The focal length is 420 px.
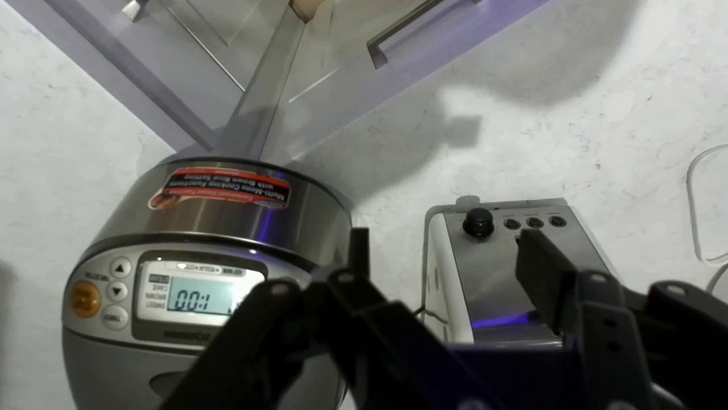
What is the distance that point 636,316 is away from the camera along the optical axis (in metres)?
0.12

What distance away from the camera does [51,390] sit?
0.69m

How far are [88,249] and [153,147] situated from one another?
0.443 feet

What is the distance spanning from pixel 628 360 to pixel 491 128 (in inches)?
13.35

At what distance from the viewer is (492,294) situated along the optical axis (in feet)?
1.18

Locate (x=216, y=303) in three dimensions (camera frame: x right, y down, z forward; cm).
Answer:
(-10.3, 6.7, 28.5)

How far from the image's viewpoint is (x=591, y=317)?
96 millimetres

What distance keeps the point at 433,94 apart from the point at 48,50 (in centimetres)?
32.6

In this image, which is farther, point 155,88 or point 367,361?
point 155,88

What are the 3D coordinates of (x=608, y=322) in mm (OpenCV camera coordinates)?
(55, 26, 94)

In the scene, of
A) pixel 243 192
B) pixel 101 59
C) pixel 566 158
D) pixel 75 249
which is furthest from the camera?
pixel 75 249

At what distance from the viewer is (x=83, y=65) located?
1.176 feet

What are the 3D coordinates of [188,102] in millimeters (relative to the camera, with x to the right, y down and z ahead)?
(-208, -121, 485)

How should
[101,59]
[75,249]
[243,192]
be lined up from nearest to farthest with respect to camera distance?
[243,192]
[101,59]
[75,249]

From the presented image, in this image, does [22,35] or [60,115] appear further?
[60,115]

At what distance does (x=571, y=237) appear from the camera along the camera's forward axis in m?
0.40

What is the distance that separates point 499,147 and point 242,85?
15.81 inches

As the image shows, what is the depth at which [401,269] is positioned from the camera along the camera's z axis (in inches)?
20.43

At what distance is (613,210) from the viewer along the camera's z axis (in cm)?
46.7

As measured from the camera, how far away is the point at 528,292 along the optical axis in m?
0.16

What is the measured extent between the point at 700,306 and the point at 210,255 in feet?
0.86

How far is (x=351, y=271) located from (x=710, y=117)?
1.439 ft

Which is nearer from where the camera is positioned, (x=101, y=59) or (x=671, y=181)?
(x=101, y=59)
